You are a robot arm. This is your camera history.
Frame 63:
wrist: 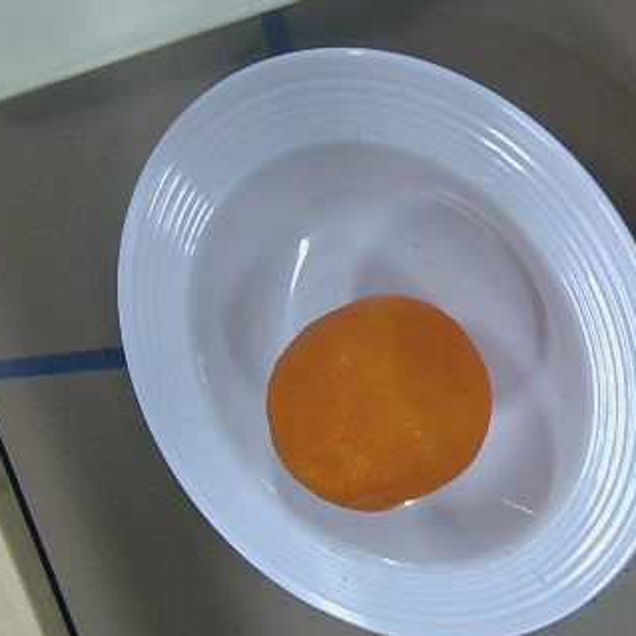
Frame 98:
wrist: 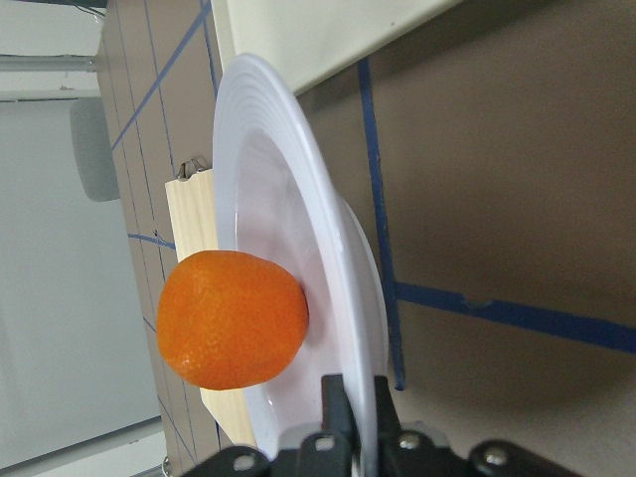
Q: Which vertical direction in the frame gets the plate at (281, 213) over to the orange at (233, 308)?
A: down
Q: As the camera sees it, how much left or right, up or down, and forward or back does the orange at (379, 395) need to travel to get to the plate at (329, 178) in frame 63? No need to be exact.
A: 2 cm to the left, then 7 cm up, then 3 cm forward
